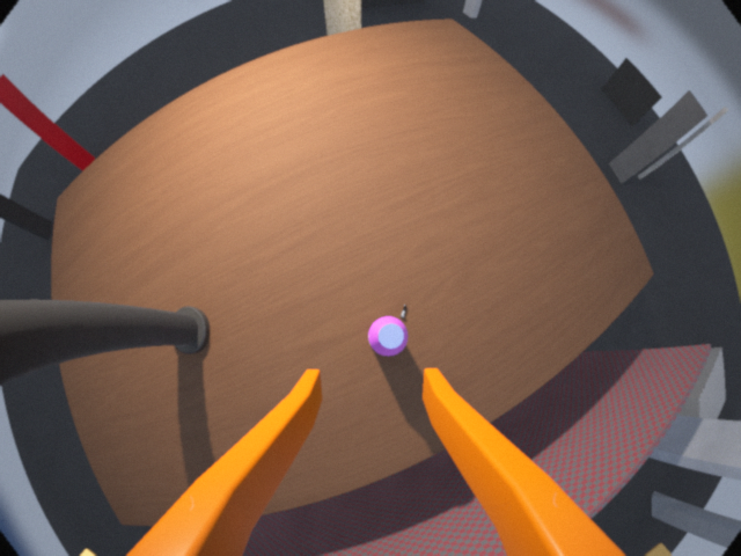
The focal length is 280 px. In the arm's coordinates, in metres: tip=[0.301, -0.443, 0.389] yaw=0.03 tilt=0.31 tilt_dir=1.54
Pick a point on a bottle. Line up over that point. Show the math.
Bottle: pixel (388, 336)
Spot straight below the gripper: (368, 354)
Offset right in the picture: about 0.023 m
Offset up in the picture: about 0.028 m
Picture right, in the arm's axes = (cos(yaw), sin(yaw)) = (cos(0.03), sin(0.03)) = (1.000, 0.030)
Picture up, in the arm's axes = (-sin(yaw), cos(yaw)) = (-0.030, 1.000)
Move = offset right * picture right + offset up * picture up = 0.023 * (1.000, 0.030) + 0.028 * (-0.030, 1.000) = (0.022, 0.029) m
Goal = tip + move = (0.301, -0.443) + (0.022, 0.029) = (0.323, -0.414) m
Distance to move = sqrt(0.022^2 + 0.029^2) = 0.036 m
Lined up to begin with (within 0.02 m)? 0.036 >= 0.02, so no
